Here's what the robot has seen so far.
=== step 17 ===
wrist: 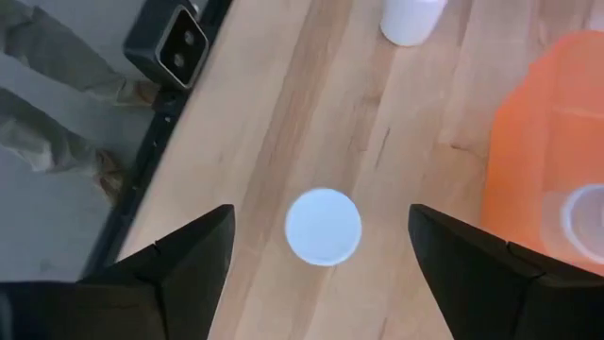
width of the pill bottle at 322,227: 1.4 inches
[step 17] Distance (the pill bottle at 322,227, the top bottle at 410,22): 6.3 inches
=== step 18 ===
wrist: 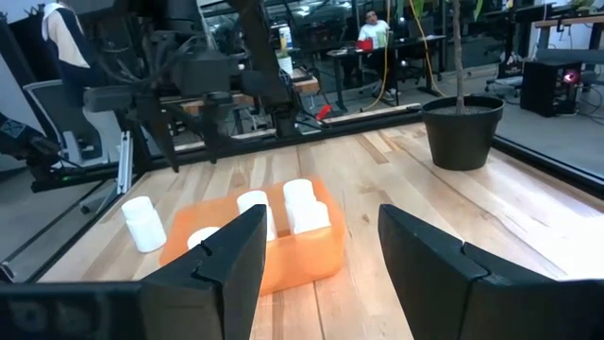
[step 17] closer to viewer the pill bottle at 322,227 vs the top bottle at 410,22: The pill bottle
